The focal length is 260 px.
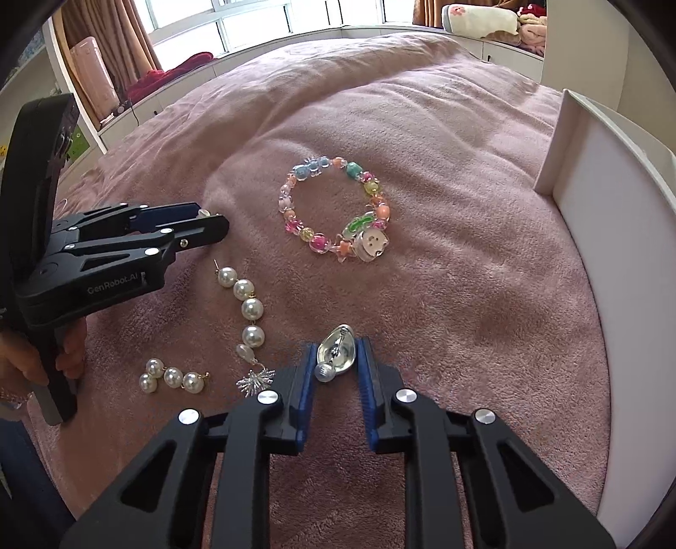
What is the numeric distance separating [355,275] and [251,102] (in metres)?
0.253

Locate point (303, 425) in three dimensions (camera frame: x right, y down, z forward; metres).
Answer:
(-0.011, 0.045, 0.072)

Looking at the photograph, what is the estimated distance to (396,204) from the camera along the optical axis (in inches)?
6.21

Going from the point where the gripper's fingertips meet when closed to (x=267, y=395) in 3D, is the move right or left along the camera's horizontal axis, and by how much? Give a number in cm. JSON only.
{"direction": "left", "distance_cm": 2.4}

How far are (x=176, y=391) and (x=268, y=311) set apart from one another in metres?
0.072

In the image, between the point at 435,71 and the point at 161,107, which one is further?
the point at 161,107

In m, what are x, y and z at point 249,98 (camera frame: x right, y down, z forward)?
(-0.106, -0.219, 0.241)

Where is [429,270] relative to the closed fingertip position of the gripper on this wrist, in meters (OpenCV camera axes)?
(0.048, -0.042, 0.003)

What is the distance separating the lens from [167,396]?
0.366ft

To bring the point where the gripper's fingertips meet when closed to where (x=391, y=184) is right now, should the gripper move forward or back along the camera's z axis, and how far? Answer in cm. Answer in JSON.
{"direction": "forward", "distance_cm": 3.6}

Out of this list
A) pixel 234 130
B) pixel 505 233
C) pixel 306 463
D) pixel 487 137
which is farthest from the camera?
pixel 234 130

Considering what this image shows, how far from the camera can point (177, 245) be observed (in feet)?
0.415

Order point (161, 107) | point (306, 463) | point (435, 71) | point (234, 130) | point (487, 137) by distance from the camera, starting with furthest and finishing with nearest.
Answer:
point (161, 107), point (435, 71), point (234, 130), point (487, 137), point (306, 463)

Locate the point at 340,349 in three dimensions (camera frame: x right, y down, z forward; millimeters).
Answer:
(1, 32, 118)

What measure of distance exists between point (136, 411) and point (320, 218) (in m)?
0.166

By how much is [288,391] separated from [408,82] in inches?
13.77

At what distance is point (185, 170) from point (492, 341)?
0.922 feet

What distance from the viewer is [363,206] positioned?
6.07 inches

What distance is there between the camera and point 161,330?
12.8 cm

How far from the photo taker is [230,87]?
467 millimetres

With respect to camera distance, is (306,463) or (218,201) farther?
(218,201)

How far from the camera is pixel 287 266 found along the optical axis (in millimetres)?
141

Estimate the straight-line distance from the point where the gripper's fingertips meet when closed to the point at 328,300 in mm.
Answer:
27

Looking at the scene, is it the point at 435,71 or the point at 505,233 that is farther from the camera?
the point at 435,71

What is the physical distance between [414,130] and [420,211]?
95 millimetres

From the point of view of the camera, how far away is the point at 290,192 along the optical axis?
0.162 meters

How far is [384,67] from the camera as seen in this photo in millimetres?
296
